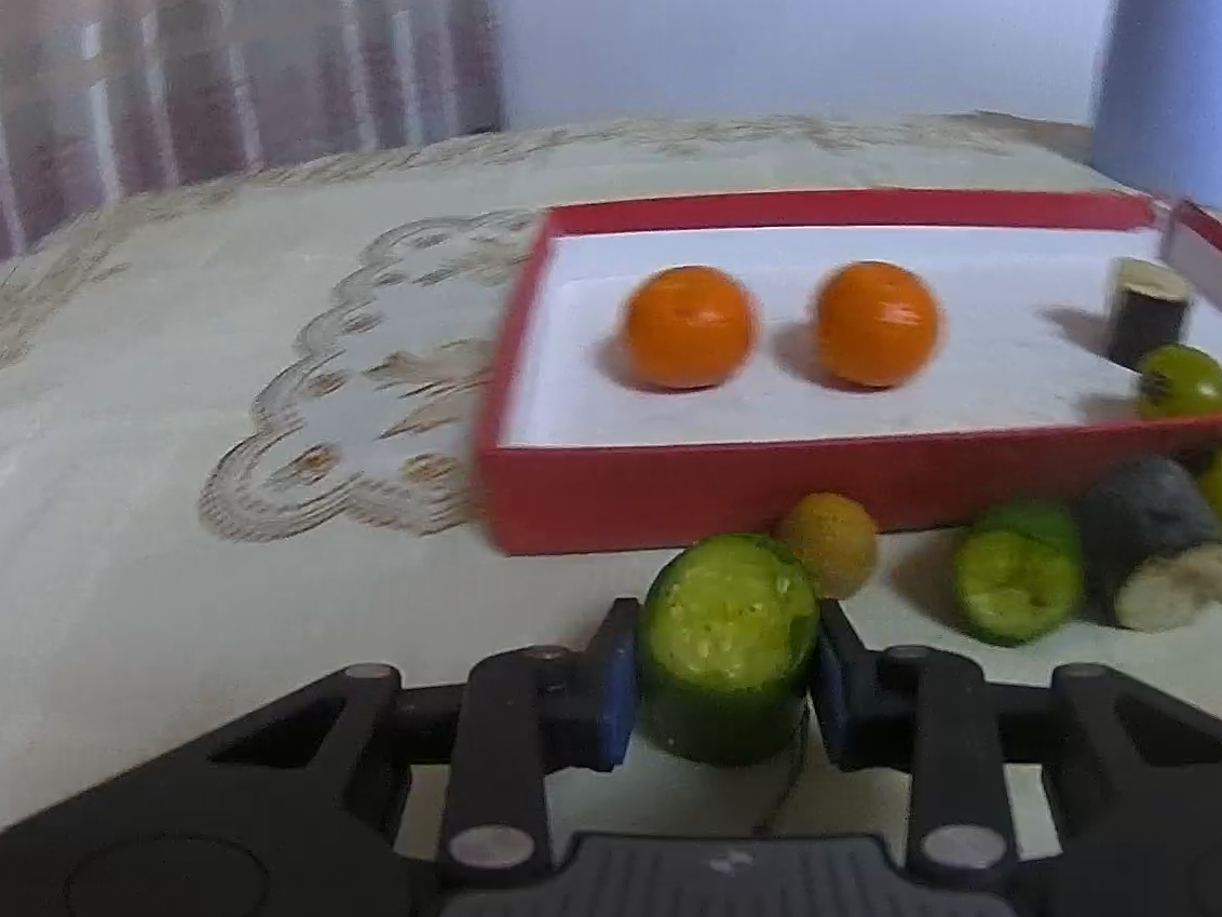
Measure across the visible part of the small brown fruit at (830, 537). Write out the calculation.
True size ≈ 2.5 cm
Edges: (804, 499), (865, 586)
Size in pixels = √((865 − 804)² + (586 − 499)²) = 106 px
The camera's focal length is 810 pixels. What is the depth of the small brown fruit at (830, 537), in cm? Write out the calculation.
Distance from the camera = focal length × true size ÷ size in pixels = 810 × 2.5 ÷ 106 = 19.1 cm
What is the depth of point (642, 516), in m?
0.199
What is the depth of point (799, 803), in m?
0.143
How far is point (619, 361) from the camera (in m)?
0.290
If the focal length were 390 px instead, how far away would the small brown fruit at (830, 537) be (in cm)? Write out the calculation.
Distance from the camera = focal length × true size ÷ size in pixels = 390 × 2.5 ÷ 106 = 9.2 cm
